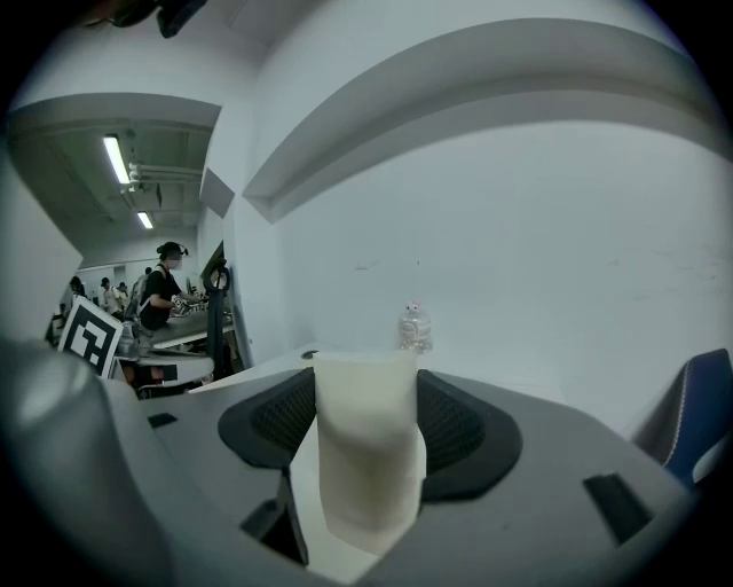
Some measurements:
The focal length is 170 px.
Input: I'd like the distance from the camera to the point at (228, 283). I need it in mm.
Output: 736
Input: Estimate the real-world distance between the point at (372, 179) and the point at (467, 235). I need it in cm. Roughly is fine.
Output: 28
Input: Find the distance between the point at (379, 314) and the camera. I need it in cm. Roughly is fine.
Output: 48
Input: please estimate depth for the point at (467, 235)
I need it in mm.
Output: 313
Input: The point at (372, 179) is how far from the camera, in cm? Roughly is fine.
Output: 41
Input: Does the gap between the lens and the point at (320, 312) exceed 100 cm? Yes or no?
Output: No
